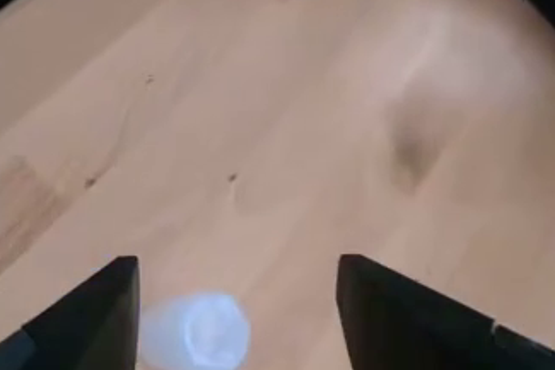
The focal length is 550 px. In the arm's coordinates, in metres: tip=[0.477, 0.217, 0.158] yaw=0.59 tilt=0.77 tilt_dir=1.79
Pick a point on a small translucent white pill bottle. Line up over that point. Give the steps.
Small translucent white pill bottle: at (197, 333)
Spot straight below the gripper: (101, 342)
Offset right in the picture ≈ 0.027 m
Offset up in the picture ≈ 0.000 m
Picture right, in the arm's axes = (cos(yaw), sin(yaw)) = (cos(0.59), sin(0.59)) = (0.831, 0.556)
Picture up, in the arm's axes = (-sin(yaw), cos(yaw)) = (-0.556, 0.831)
Move = offset right × picture right + offset up × picture up = 0.027 × (0.831, 0.556) + 0.000 × (-0.556, 0.831) = (0.022, 0.015) m
Target = tip + move = (0.477, 0.217) + (0.022, 0.015) = (0.499, 0.232) m
Length of the move = √(0.022² + 0.015²) = 0.027 m
Lined up before moving (within 0.02 m)? 0.027 ≥ 0.02, so no
